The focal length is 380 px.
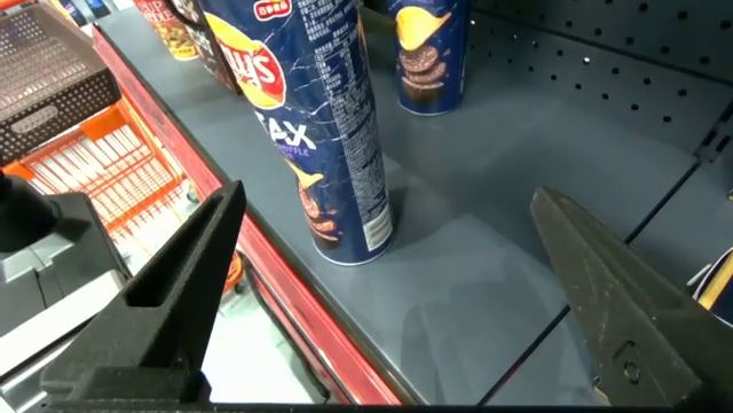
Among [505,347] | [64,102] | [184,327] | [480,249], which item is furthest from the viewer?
[64,102]

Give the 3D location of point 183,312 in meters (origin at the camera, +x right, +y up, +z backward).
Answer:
(-0.037, -0.022, -0.076)

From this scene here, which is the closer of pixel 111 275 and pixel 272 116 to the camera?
pixel 272 116

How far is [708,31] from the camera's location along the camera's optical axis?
24.8 cm

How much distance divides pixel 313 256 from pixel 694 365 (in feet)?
0.821

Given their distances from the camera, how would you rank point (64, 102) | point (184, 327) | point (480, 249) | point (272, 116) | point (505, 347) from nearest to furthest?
point (184, 327) < point (272, 116) < point (505, 347) < point (480, 249) < point (64, 102)

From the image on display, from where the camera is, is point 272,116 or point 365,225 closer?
point 272,116

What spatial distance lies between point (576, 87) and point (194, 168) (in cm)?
39.8

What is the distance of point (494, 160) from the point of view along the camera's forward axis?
1.079 feet

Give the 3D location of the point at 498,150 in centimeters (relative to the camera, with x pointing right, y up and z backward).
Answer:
(12.0, 4.9, -33.4)

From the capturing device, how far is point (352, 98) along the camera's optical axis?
0.176 metres

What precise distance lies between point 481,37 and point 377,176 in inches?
9.72

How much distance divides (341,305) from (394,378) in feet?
0.198

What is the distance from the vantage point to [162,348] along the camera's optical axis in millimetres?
68

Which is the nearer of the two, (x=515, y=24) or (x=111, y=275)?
(x=515, y=24)

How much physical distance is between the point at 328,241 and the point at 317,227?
1.4 cm

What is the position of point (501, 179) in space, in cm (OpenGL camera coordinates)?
(11.6, 2.2, -31.5)

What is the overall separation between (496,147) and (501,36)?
0.385 feet

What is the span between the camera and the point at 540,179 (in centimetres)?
30.8

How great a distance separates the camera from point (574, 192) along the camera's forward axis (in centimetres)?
29.5

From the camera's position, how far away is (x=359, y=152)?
20.0cm

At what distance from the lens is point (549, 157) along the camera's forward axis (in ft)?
1.047

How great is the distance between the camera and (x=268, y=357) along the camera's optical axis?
111.9cm
